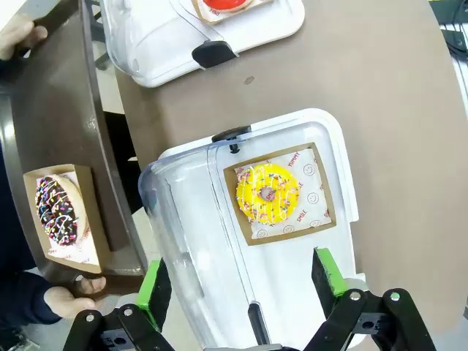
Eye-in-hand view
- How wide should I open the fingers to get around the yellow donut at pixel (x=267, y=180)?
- 0.093 m.
